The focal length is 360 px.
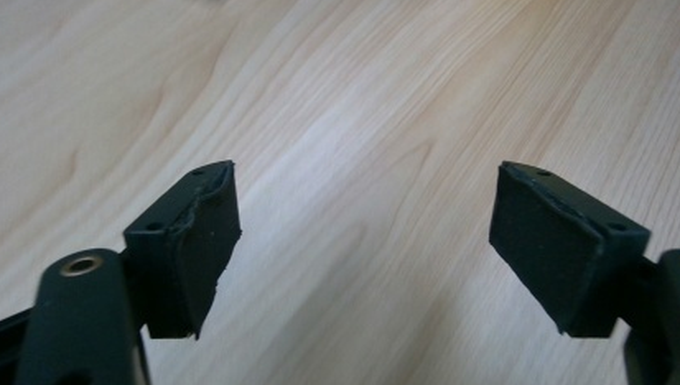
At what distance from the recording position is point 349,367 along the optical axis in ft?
0.384

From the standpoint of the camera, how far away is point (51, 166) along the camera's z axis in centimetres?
16.4

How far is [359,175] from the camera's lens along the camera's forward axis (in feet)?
0.498

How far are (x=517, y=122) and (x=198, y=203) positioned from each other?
0.141m

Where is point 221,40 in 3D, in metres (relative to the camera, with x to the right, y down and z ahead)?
(-0.067, -0.086, 0.200)

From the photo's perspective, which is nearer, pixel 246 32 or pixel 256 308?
pixel 256 308

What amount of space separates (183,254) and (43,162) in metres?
0.147

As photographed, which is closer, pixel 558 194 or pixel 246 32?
pixel 558 194

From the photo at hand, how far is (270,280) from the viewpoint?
5.22 inches

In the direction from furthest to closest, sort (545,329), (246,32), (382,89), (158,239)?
(246,32)
(382,89)
(545,329)
(158,239)

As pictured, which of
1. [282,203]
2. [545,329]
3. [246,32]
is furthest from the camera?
[246,32]

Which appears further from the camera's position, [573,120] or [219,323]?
[573,120]

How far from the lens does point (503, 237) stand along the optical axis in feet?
0.287

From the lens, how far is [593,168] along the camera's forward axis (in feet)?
0.477

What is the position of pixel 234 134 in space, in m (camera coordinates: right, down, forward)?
(-0.049, -0.027, 0.167)

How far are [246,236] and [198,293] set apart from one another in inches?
2.61

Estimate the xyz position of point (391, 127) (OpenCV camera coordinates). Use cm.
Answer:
(2.3, -3.0, 16.2)

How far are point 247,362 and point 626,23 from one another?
0.791ft

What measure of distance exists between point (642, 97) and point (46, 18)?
33.2 centimetres

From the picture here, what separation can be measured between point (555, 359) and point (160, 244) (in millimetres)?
121

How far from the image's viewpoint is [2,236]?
149 mm

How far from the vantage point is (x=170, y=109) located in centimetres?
17.7

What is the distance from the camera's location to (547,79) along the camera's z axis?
170 millimetres
